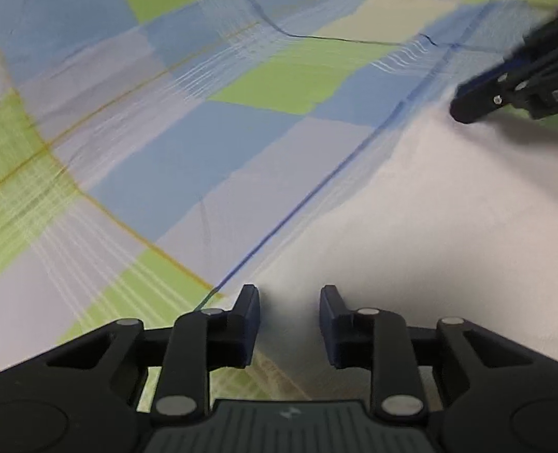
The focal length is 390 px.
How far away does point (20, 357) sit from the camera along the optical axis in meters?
0.242

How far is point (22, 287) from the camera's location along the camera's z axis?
0.297 m

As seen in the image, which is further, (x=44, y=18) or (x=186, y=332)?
(x=44, y=18)

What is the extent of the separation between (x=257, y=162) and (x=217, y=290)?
0.124 meters

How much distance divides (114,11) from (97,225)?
27.1 centimetres

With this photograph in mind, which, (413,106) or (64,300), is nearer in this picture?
(64,300)

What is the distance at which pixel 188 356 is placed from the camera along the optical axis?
0.261 ft

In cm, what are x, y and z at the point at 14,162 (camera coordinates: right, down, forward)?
(-28.6, -6.5, 34.2)

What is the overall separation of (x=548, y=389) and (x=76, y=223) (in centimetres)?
37.5

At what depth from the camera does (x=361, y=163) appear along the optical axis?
273 mm

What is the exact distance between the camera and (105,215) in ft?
1.090

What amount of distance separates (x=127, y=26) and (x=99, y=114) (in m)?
0.120

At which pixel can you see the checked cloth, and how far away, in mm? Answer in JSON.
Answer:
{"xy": [131, 90], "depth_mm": 422}

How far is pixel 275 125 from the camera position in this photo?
351 mm

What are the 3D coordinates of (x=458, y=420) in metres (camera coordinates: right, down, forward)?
(0.030, 0.034, 0.055)

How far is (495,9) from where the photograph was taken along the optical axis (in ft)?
1.343

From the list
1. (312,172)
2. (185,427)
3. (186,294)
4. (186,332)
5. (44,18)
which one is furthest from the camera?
(44,18)

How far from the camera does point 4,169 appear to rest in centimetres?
33.6
